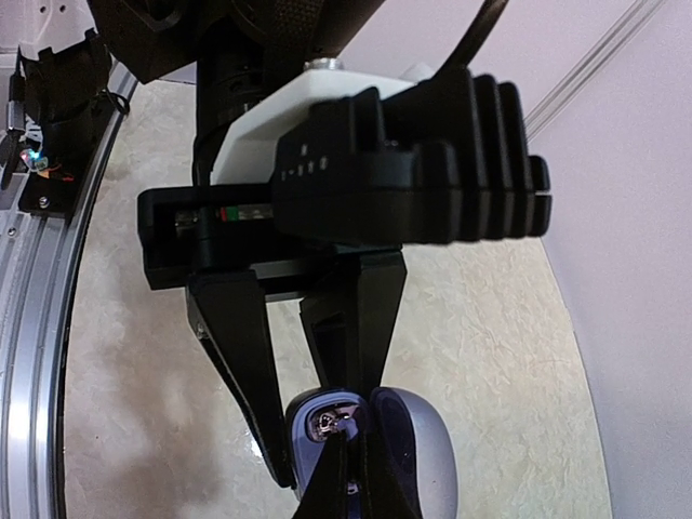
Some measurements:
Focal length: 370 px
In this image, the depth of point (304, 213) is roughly seven centimetres.
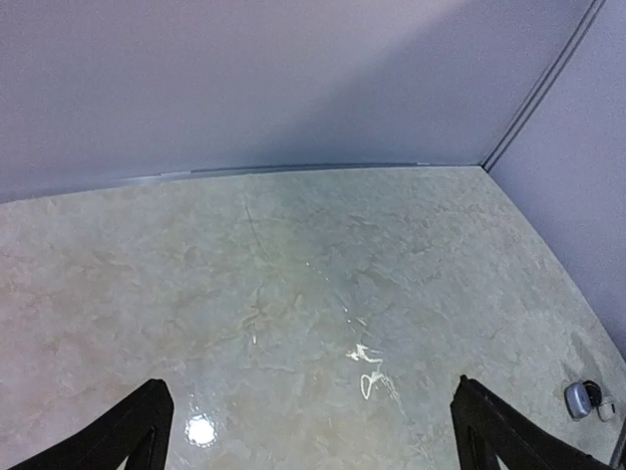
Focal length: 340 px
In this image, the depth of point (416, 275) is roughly forty-seven centimetres.
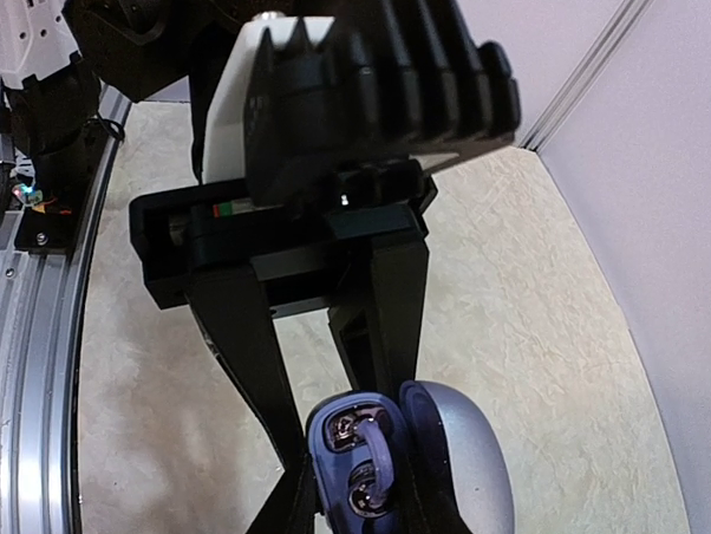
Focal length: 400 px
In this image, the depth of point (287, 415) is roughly eleven centimetres.
